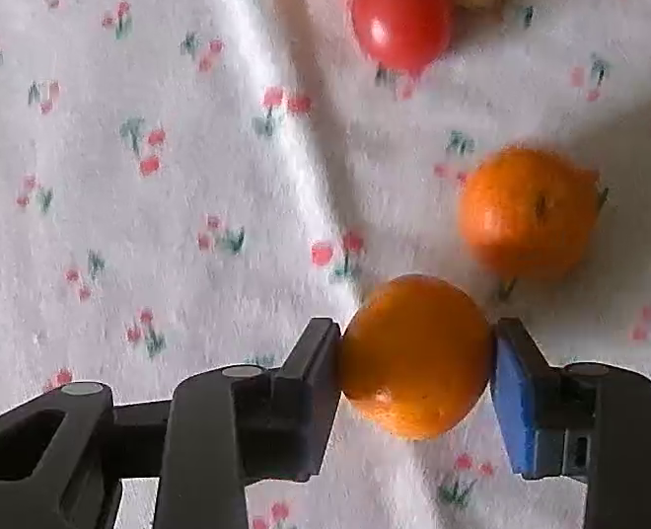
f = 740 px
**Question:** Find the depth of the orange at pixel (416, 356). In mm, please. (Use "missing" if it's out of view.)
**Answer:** 139 mm

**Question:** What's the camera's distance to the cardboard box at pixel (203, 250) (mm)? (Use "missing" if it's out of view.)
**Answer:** missing

